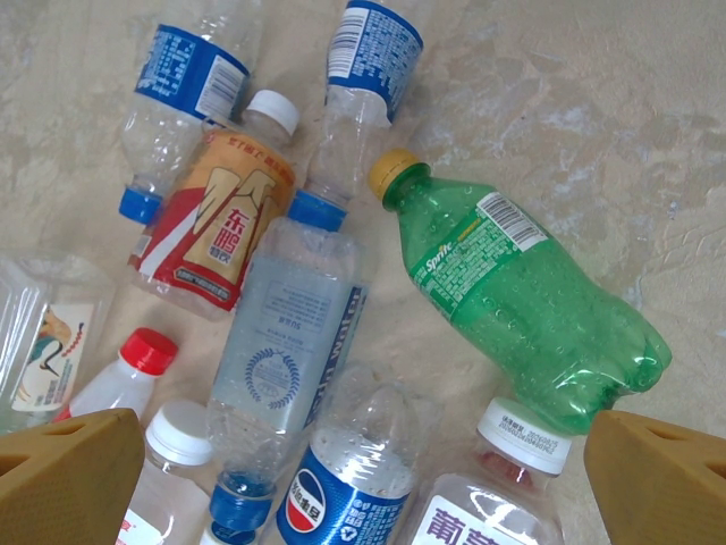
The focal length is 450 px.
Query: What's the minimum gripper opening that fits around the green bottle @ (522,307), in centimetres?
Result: about 5.8 centimetres
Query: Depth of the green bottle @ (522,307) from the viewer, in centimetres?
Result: about 18.3 centimetres
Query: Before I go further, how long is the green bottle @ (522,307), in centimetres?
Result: about 15.3 centimetres
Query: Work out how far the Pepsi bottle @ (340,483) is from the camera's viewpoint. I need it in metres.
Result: about 0.198 metres
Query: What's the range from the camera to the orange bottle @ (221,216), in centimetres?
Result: about 23.0 centimetres
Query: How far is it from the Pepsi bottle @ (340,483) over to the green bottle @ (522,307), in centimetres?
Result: about 11.0 centimetres
